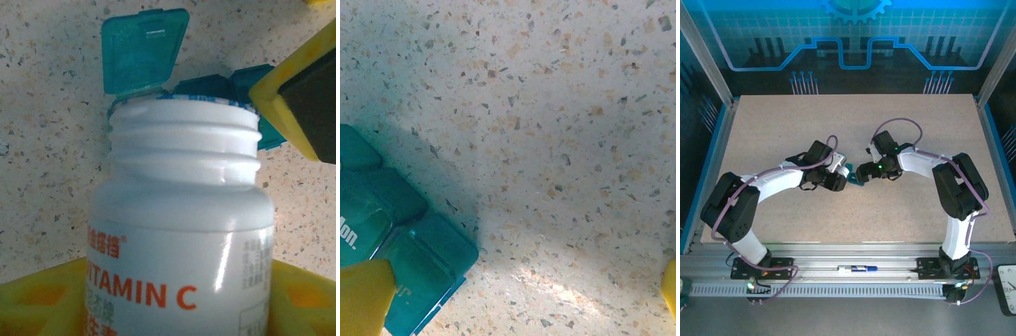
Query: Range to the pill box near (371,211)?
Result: It's 10.0 centimetres away.
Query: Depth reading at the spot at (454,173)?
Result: Estimated at 11.2 centimetres.
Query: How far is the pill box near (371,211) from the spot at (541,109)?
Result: Best guess: 7.0 centimetres.
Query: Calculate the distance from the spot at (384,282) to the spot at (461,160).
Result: roughly 5.0 centimetres
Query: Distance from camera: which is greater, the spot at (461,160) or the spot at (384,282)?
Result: The spot at (461,160) lies farther out.
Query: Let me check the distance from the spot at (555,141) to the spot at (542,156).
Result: About 0.7 centimetres, straight-line.
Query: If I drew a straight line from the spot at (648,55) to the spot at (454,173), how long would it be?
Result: That's roughly 8.1 centimetres.
